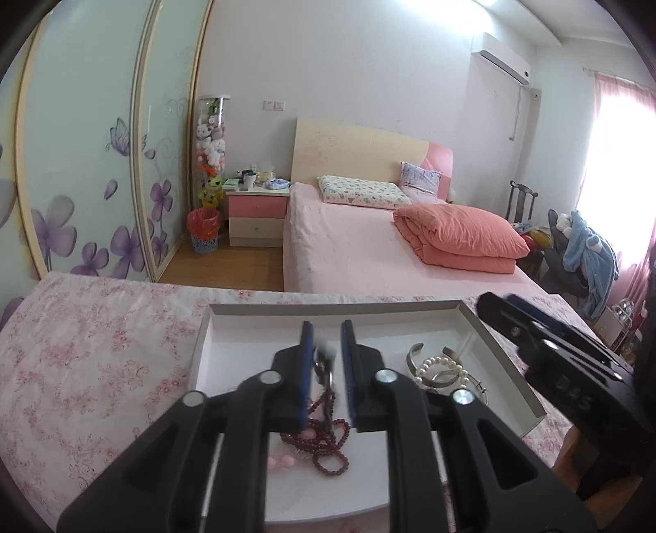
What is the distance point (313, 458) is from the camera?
0.503 ft

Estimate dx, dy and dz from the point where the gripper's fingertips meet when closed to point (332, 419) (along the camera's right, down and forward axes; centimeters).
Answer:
(0.5, 9.4, 5.5)

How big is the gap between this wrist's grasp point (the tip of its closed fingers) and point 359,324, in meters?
0.166

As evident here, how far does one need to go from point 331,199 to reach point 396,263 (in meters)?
0.757

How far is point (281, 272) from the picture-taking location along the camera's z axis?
169.1cm

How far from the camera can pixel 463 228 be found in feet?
3.541

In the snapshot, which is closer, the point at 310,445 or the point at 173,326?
the point at 310,445

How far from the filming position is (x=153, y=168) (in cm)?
118.7

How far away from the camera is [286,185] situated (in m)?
1.851

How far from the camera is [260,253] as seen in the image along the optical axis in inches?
73.31

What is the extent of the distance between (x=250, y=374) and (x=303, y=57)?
2198 millimetres

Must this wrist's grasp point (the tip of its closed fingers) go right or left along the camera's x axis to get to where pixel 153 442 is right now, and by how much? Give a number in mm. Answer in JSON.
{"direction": "left", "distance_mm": 46}

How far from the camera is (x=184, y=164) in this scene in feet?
5.491

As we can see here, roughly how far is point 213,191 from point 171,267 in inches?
26.09

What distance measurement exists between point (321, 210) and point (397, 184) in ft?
3.173

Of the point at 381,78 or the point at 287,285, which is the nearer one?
the point at 287,285

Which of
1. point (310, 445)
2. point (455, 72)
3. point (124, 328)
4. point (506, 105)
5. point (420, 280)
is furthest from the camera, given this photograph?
point (506, 105)

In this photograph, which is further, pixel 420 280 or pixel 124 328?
pixel 420 280

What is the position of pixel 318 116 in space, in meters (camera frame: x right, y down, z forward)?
(-0.065, -1.229, 1.792)

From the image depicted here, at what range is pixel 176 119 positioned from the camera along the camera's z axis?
132.0cm

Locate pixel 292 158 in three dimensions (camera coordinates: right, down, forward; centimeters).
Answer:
(-27.0, -87.0, 187.6)

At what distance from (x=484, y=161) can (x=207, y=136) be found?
105.48 inches

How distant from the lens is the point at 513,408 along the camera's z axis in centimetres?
19.1

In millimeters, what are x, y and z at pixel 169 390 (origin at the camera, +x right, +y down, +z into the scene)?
(-146, 114, 179)

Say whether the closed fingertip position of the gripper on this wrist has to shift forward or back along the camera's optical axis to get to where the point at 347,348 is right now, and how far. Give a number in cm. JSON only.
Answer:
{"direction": "back", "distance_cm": 3.5}

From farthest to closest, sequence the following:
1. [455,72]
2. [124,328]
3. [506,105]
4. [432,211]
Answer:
[506,105]
[455,72]
[432,211]
[124,328]

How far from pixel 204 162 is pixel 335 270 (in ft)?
4.692
